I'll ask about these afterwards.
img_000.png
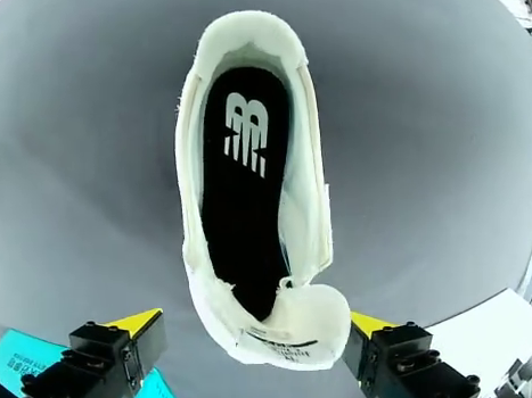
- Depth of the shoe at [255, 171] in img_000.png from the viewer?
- The estimated depth of the shoe at [255, 171] in img_000.png from the camera is 6.7 inches.
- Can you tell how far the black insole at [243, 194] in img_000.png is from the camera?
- Measured from the camera, the black insole at [243, 194] in img_000.png is 6.9 inches away.
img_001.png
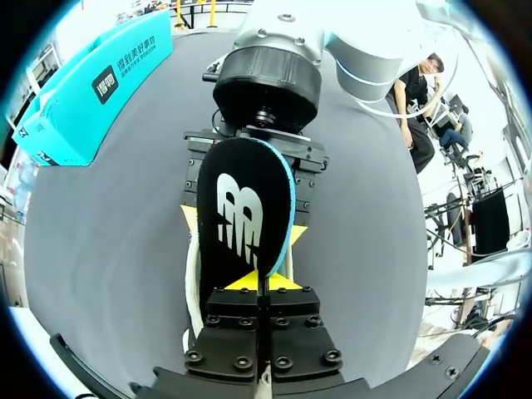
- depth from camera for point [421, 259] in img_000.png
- From where the picture was taken, point [421, 259] in img_000.png is about 10.0 inches away.
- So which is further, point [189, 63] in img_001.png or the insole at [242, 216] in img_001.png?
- Between point [189, 63] in img_001.png and the insole at [242, 216] in img_001.png, the one lying at greater depth is point [189, 63] in img_001.png.
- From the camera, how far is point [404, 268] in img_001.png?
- Point [404, 268] in img_001.png sits 8.9 inches from the camera.
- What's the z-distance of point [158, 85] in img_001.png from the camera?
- The z-distance from the camera to point [158, 85] in img_001.png is 10.0 inches.
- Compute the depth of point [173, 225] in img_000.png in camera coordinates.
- The range from the camera to point [173, 225] in img_000.png is 8.4 inches.
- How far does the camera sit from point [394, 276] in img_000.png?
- The camera's distance to point [394, 276] in img_000.png comes out to 10.0 inches.
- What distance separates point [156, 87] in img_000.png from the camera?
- Measured from the camera, point [156, 87] in img_000.png is 7.2 inches away.
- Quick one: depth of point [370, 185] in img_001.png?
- As far as I can tell, point [370, 185] in img_001.png is 10.3 inches from the camera.
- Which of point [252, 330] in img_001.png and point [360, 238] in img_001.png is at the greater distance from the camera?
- Seen from the camera, of point [252, 330] in img_001.png and point [360, 238] in img_001.png the further one is point [360, 238] in img_001.png.
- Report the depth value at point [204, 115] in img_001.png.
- From the lens, point [204, 115] in img_001.png is about 9.6 inches away.
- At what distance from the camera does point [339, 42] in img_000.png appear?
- The distance between the lens and point [339, 42] in img_000.png is 7.4 inches.
